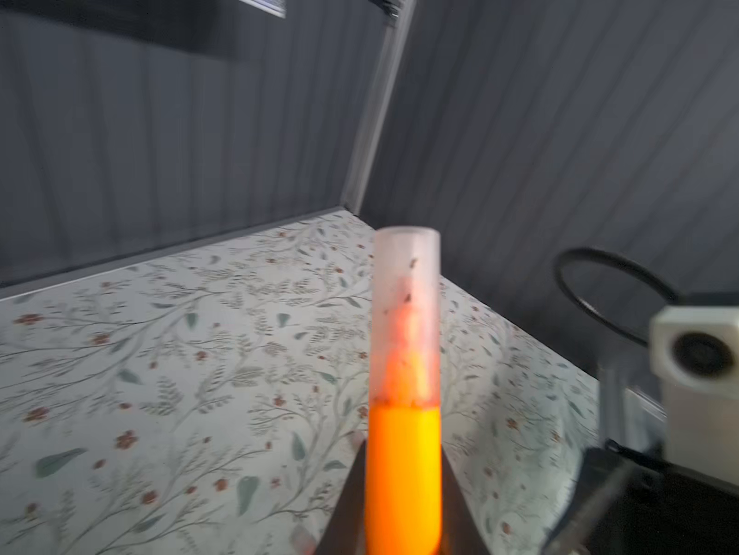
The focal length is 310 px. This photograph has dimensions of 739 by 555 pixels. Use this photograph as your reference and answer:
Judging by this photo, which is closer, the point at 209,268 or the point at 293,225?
the point at 209,268

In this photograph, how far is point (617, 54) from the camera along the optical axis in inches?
19.00

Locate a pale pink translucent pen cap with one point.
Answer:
[405,312]

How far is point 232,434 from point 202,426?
31 millimetres

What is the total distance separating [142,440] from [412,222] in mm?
663

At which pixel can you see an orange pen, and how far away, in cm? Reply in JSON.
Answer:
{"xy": [402, 480], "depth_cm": 6.0}

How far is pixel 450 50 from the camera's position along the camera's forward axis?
0.640 m

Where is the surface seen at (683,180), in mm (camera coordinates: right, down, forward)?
(531, -153, 477)

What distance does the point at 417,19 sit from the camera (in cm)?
66.1

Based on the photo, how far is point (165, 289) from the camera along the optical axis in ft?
1.573

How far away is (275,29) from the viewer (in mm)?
518

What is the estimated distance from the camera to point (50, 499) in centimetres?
28.1

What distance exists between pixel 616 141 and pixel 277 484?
707mm

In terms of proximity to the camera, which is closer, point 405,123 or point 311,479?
point 311,479

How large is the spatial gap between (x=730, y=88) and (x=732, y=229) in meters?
0.205

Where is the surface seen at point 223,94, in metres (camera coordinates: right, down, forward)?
(-0.225, -0.267, 0.511)

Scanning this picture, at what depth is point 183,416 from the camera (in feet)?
1.161

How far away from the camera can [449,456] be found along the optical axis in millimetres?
395

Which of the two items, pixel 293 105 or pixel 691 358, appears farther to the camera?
pixel 293 105
